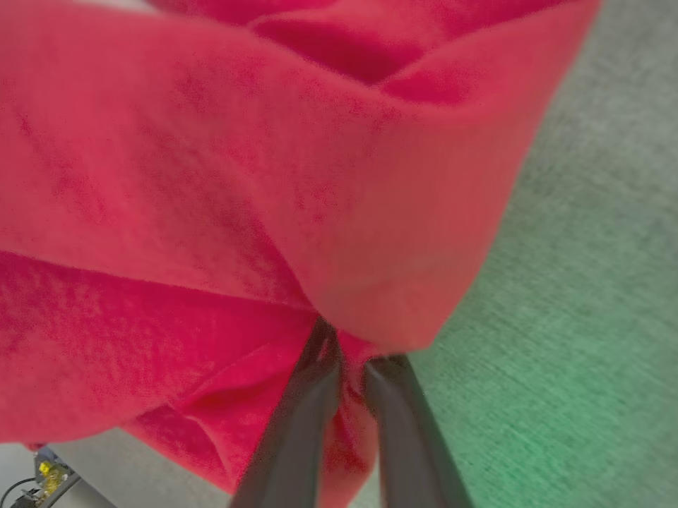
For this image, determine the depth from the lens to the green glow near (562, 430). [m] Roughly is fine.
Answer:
0.08 meters
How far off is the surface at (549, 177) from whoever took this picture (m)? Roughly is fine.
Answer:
0.07 meters
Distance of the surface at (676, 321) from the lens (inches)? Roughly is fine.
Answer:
3 inches
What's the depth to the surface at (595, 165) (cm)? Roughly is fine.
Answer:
7 centimeters
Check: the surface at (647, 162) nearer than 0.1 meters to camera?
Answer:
yes
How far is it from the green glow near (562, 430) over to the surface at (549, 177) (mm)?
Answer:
60 millimeters
